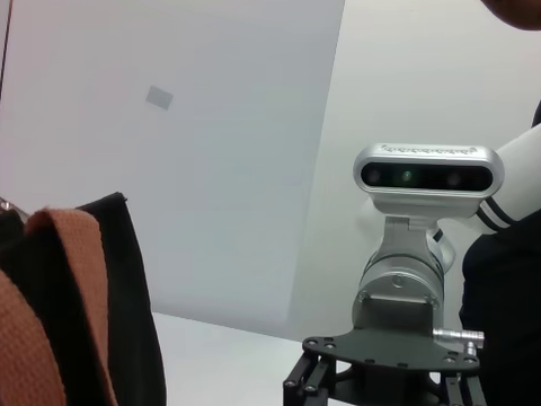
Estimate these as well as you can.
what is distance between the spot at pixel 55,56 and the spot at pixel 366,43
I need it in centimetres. Roughly 105.5 cm.
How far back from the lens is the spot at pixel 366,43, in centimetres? The camera is 176.7 cm from the spot at pixel 366,43.
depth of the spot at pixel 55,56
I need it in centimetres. Depth: 87.1 cm.
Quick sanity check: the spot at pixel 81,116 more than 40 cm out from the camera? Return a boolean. True
